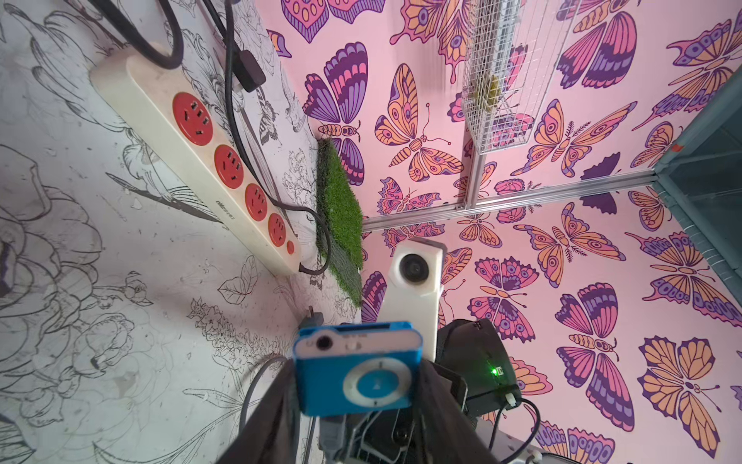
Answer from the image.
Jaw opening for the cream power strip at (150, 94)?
It's about 0.051 m across.
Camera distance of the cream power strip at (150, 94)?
0.169 m, roughly.
